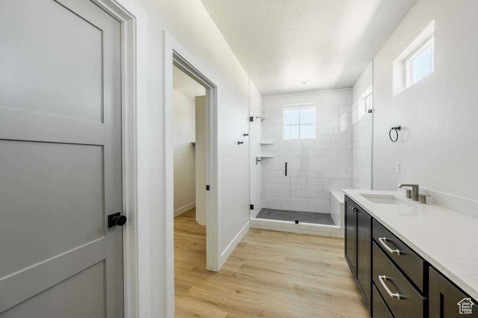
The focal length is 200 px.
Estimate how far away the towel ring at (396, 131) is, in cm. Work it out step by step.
Edges: (398, 125), (393, 142)
Physical span ≈ 17.9 cm
Span in the image = √((398 - 393)² + (142 - 125)²) = 18 px
Depth = focal length · physical span / span in the image = 200 · 17.9 / 18 = 198.9 cm
